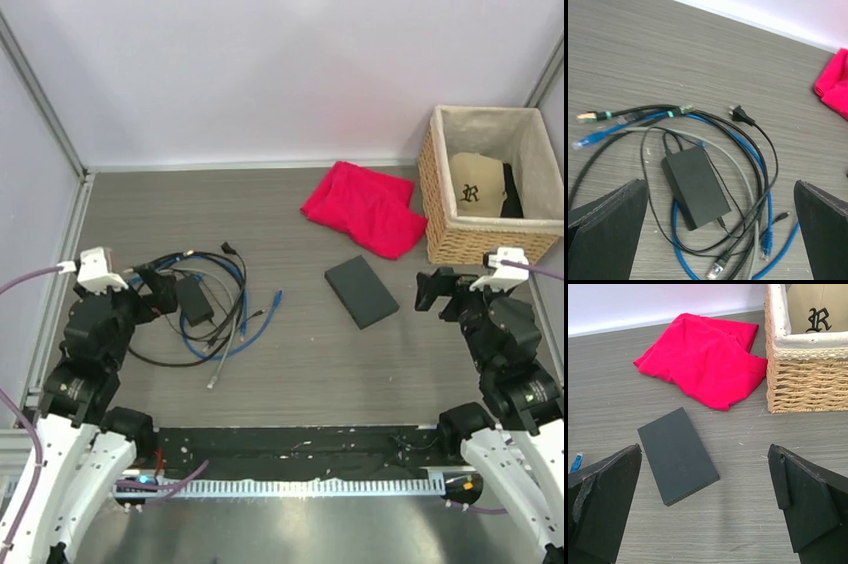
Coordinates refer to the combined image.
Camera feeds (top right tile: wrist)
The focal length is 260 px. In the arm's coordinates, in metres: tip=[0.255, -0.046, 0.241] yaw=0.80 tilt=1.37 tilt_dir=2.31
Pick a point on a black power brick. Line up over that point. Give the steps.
Black power brick: pixel (695, 189)
Where the gripper would land: (668, 242)
Error right in the picture ≈ 0.024 m
Error up in the picture ≈ 0.063 m
Picture right, in the arm's axes = (cos(yaw), sin(yaw)) = (cos(0.80), sin(0.80)) = (0.697, 0.717)
Picture up, in the arm's axes = (-sin(yaw), cos(yaw)) = (-0.717, 0.697)
Move = error right · picture right + error up · picture up = 0.024 · (0.697, 0.717) + 0.063 · (-0.717, 0.697) = (-0.028, 0.061) m
Target = tip + move = (0.255, -0.046) + (-0.028, 0.061) = (0.227, 0.015) m
Distance to move = √((-0.028)² + 0.061²) = 0.067 m
Lined up to begin with (within 0.02 m)? 0.067 ≥ 0.02, so no
